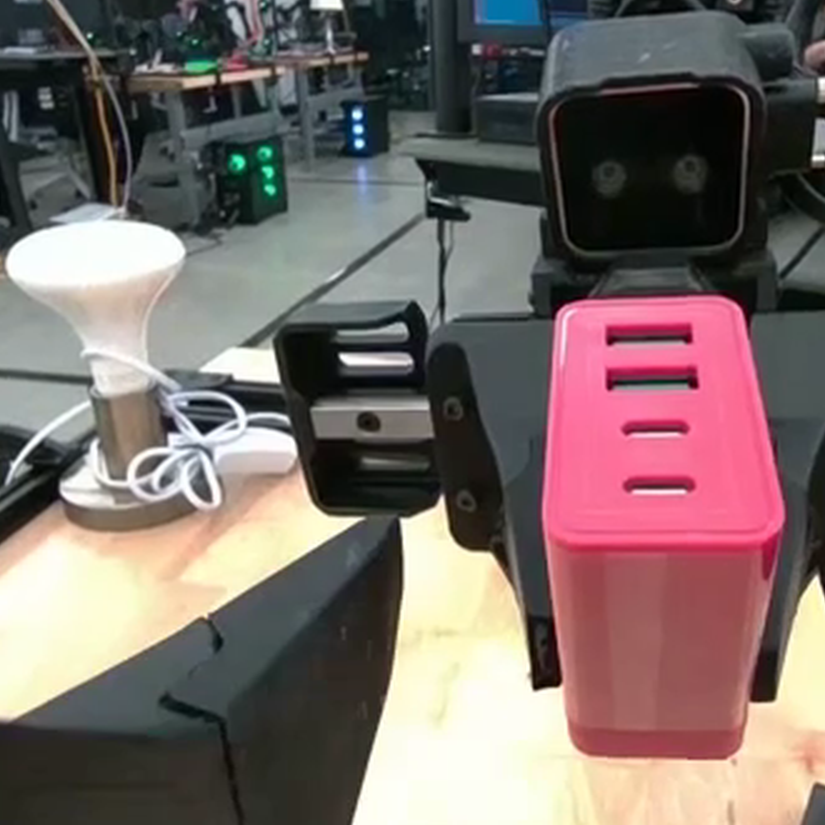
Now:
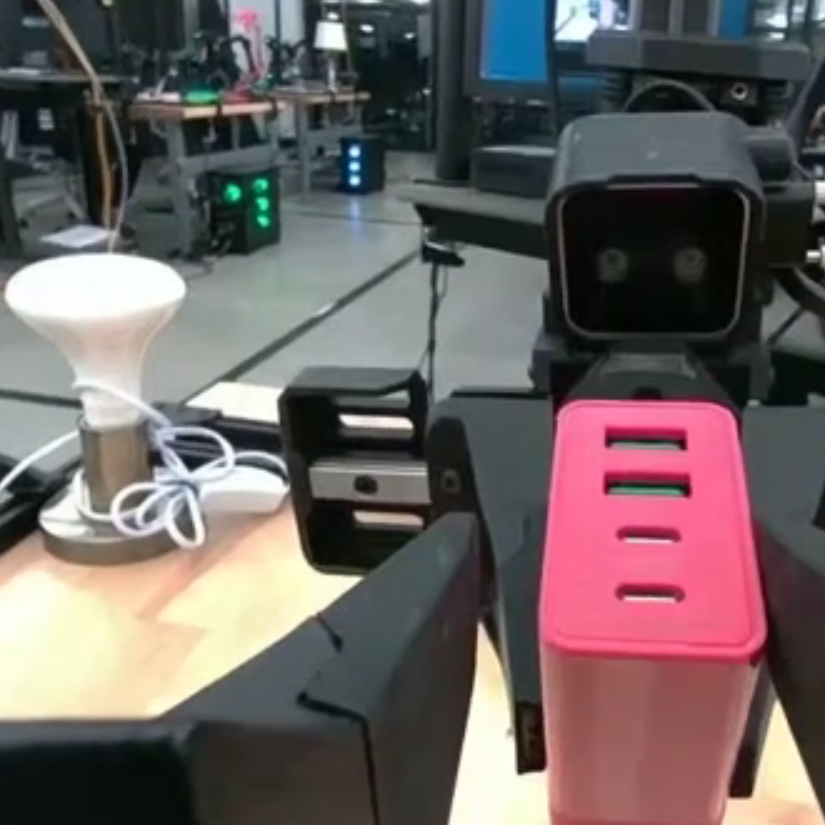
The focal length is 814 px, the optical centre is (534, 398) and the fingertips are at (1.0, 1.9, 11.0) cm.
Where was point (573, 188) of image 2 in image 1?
[564, 95]
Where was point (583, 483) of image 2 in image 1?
[585, 381]
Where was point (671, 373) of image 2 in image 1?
[675, 287]
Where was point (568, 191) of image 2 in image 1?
[559, 98]
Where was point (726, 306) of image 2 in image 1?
[729, 217]
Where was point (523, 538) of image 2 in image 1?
[529, 457]
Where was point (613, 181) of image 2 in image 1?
[605, 85]
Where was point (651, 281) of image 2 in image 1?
[650, 194]
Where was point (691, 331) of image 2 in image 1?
[694, 245]
